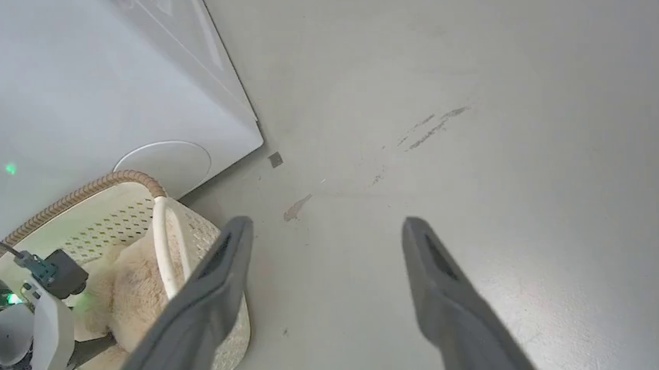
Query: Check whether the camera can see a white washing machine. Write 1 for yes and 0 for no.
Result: 1
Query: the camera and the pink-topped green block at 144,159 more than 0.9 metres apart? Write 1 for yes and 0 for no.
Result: I can't tell, because I don't see any pink-topped green block.
